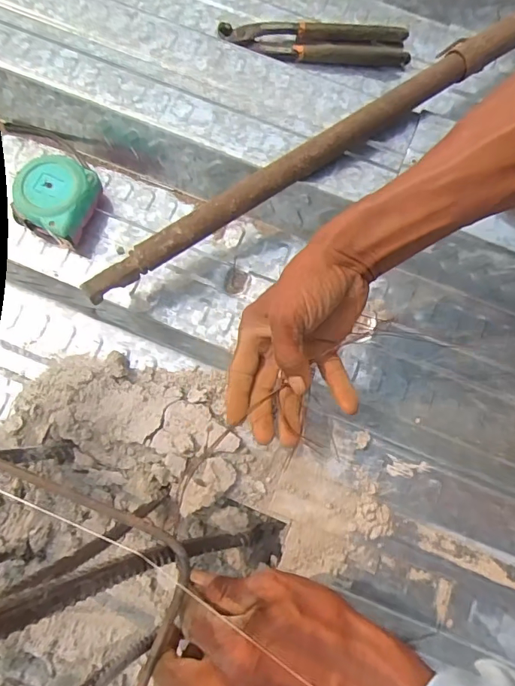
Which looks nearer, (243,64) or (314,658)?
(314,658)

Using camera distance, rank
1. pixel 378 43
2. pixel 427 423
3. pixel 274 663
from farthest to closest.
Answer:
pixel 378 43 > pixel 427 423 > pixel 274 663

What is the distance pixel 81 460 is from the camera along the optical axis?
38.6 cm

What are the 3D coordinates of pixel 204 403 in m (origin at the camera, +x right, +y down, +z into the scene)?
(-0.046, 0.052, 0.397)

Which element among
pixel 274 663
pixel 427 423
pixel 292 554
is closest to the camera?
pixel 274 663

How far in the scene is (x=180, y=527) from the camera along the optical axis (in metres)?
0.391

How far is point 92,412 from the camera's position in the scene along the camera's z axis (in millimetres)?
396

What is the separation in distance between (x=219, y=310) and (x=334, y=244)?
0.172 metres

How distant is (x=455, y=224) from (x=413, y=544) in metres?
0.258

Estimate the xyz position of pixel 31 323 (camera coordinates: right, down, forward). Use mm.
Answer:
(-202, -18, 414)

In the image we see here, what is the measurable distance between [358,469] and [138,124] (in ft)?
1.305

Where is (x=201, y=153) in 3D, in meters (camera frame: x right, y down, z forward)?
(-0.058, -0.193, 0.472)

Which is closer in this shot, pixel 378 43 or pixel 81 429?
pixel 81 429

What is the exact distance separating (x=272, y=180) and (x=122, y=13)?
26.9 cm

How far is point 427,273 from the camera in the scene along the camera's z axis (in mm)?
478

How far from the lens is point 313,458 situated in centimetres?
40.0

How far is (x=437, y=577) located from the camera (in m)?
0.386

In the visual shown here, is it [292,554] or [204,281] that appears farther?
[204,281]

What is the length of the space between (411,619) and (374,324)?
0.261 metres

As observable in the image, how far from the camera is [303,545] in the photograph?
1.260 ft

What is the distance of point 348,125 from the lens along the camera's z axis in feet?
1.460

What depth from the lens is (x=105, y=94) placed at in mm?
471

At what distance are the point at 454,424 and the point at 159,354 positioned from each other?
0.292 metres
